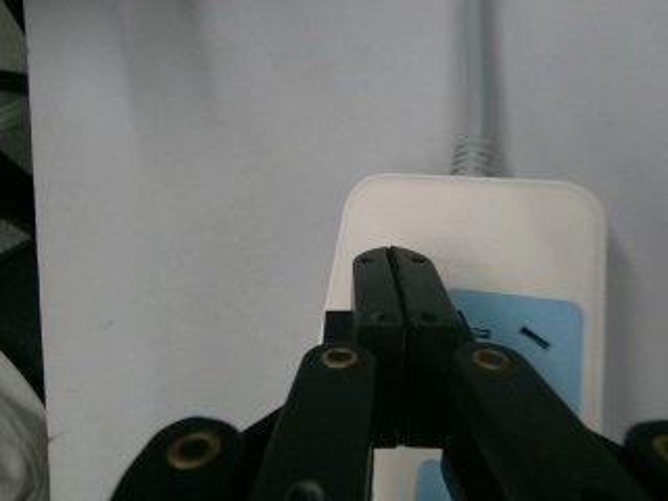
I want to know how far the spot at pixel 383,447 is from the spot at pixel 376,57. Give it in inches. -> about 6.2 in
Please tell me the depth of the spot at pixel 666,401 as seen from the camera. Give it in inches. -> about 4.8 in
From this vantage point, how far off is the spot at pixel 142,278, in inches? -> about 7.2 in
